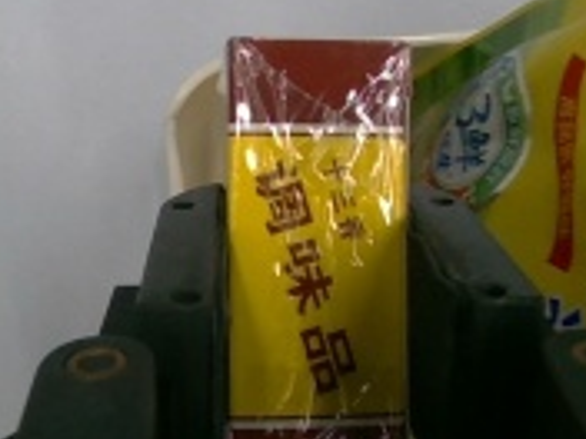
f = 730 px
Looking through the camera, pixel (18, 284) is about 24cm away.
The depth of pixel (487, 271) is 8cm.
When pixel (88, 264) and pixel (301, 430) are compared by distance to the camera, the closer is pixel (301, 430).
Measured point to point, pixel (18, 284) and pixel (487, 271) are 19cm apart.
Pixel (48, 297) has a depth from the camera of 24cm.
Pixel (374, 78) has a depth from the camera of 10cm.
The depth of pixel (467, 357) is 8cm.
